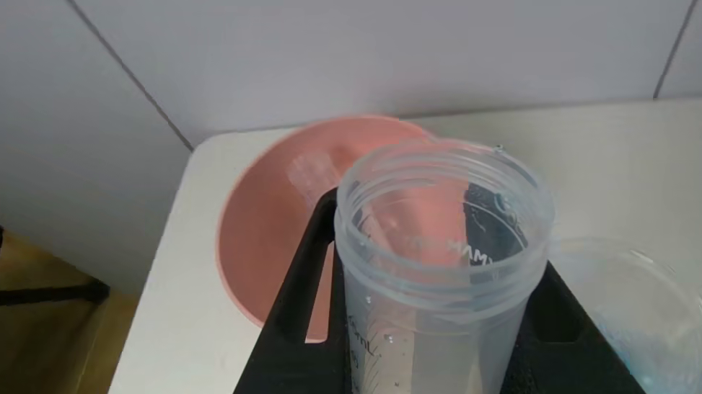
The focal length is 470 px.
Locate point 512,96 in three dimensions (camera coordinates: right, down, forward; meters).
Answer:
(0.127, -0.078, 0.362)

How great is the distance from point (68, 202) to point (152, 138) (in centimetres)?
21.6

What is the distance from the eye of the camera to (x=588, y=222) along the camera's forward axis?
30.9 cm

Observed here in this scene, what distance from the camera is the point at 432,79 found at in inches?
13.98

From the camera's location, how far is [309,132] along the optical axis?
308mm

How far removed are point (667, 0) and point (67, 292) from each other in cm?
143.6

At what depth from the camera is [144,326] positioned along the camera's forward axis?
35.5 centimetres

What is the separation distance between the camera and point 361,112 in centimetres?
39.6

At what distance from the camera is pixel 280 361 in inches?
2.88

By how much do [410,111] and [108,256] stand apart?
1.898 ft

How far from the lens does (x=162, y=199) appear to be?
22.00 inches

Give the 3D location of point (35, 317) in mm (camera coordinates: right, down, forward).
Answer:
(-911, 349, 1363)

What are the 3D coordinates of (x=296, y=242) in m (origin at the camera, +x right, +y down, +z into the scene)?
(-0.038, 0.032, 0.329)

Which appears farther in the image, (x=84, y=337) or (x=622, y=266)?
(x=84, y=337)

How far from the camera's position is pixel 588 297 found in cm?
28.1

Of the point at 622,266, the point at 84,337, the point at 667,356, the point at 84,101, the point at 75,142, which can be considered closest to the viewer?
the point at 667,356

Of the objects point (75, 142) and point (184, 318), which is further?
point (75, 142)

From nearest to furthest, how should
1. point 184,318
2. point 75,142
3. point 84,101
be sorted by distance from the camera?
point 184,318, point 84,101, point 75,142

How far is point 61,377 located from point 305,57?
1.291 m

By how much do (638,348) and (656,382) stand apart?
20 millimetres

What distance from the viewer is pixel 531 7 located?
0.294 metres

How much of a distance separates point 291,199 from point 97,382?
1183mm

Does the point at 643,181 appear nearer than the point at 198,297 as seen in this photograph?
Yes
